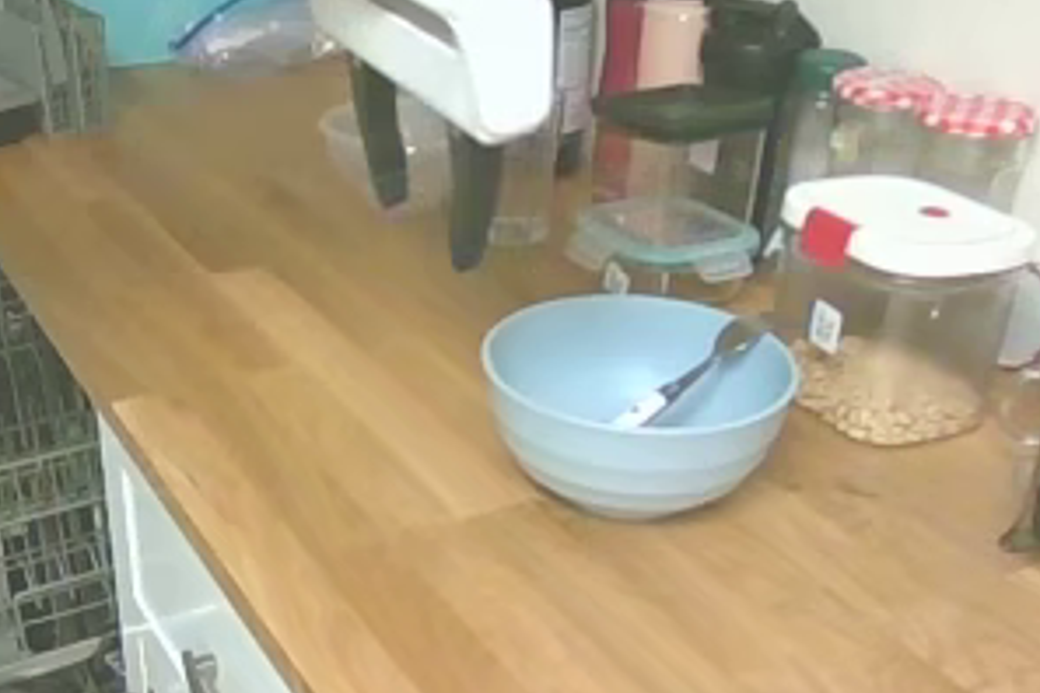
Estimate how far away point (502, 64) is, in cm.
64.4
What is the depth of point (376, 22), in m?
0.732
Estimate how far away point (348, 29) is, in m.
0.766
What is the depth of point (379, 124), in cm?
79.4
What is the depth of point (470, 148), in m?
0.707
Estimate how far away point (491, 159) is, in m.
0.720
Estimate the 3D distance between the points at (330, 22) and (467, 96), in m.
0.153
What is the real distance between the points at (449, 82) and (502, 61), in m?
0.043
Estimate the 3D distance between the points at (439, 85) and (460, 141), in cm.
3.2
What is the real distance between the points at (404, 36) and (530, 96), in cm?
8.9
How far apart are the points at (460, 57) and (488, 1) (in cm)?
3.7
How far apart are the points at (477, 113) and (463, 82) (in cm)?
1.8
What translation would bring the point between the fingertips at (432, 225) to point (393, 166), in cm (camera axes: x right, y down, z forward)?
-2.2, -3.8, 1.5
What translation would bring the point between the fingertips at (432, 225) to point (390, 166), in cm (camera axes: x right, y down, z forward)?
-2.4, -3.8, 1.4
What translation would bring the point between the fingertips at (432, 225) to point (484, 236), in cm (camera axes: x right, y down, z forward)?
2.7, 1.2, -4.1
